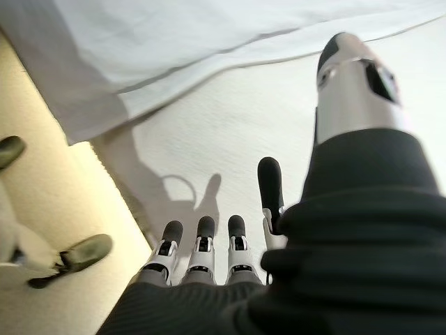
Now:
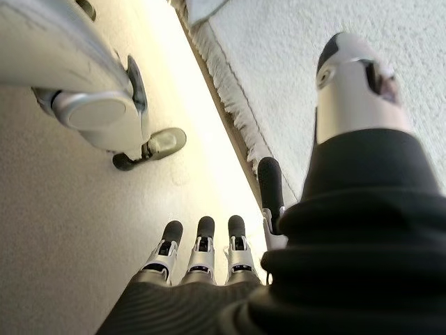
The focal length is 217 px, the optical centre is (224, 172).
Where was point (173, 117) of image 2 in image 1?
[99, 224]
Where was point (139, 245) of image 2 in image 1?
out of view
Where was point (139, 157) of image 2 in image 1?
[56, 272]
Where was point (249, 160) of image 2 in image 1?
hidden
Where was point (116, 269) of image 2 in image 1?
out of view
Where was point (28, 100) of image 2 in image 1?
out of view
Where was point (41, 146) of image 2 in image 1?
out of view
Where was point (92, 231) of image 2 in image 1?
out of view
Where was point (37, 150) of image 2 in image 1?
out of view
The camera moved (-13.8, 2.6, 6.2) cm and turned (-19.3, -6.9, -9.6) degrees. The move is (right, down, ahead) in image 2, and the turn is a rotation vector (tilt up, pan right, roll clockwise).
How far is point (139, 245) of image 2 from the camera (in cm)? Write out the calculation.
Same point in image 1: out of view, so can't triangulate
Depth ≈ 59.5 cm
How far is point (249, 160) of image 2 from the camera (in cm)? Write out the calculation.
Same point in image 1: hidden, so can't triangulate
Depth ≈ 42.3 cm
